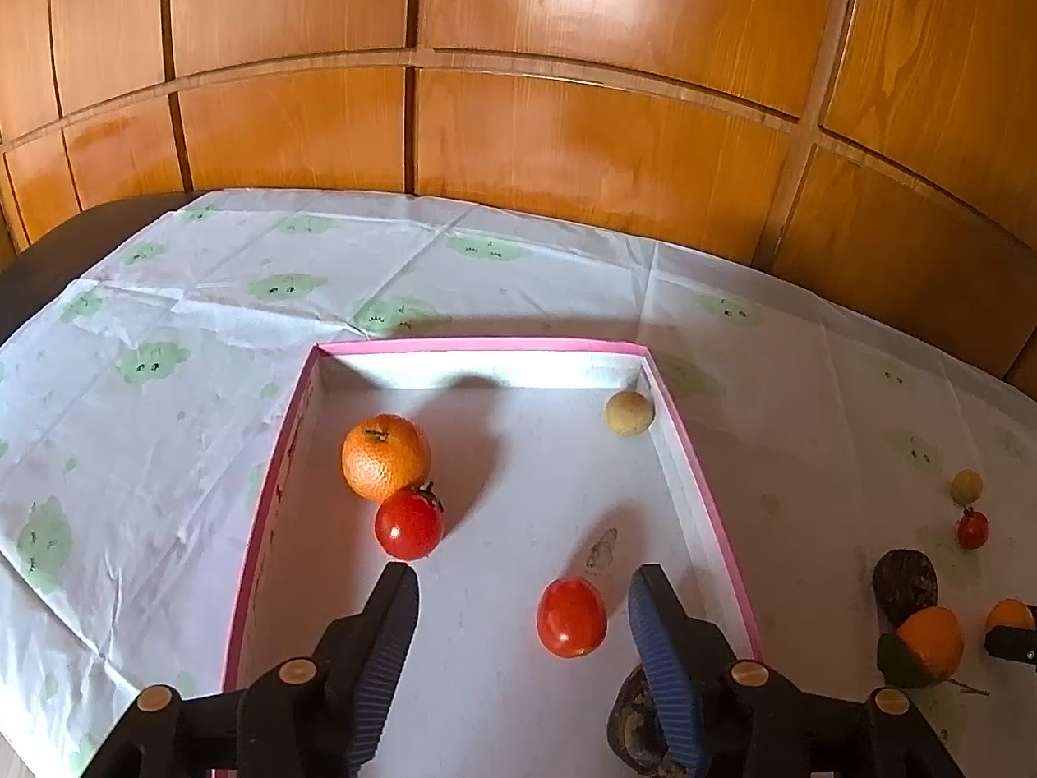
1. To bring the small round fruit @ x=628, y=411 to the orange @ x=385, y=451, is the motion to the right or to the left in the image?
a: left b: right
a: left
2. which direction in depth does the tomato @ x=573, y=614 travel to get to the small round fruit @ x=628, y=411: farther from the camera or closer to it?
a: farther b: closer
a: farther
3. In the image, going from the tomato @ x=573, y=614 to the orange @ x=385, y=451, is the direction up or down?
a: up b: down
a: up
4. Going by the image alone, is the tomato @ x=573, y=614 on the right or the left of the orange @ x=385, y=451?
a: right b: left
a: right
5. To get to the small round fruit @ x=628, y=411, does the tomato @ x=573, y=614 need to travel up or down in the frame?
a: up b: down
a: up
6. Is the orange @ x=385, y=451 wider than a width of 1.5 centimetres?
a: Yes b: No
a: Yes
